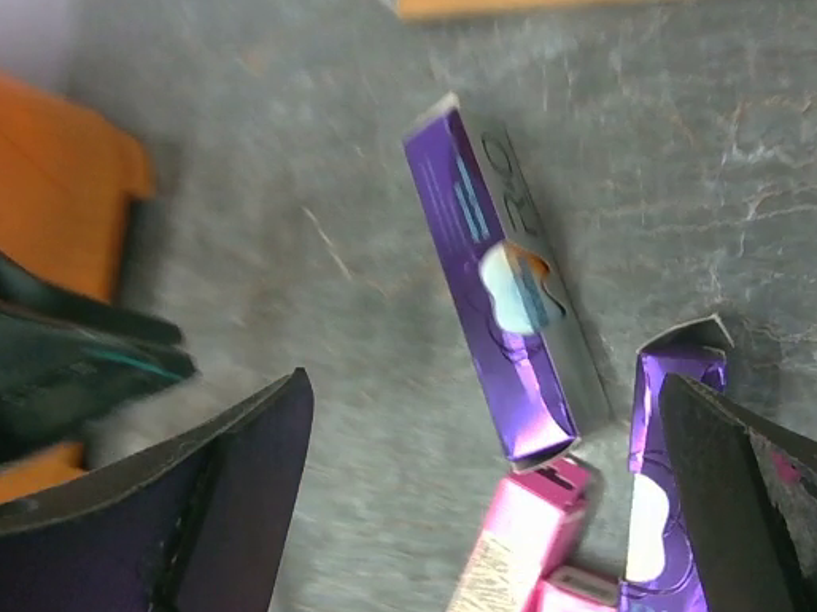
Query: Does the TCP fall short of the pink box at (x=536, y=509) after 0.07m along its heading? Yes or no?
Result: no
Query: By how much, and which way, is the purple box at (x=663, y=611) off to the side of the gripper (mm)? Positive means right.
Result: 76
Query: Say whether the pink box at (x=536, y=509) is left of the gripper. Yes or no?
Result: no
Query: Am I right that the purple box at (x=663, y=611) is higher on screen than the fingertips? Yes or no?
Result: no
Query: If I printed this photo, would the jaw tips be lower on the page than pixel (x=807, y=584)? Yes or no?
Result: no
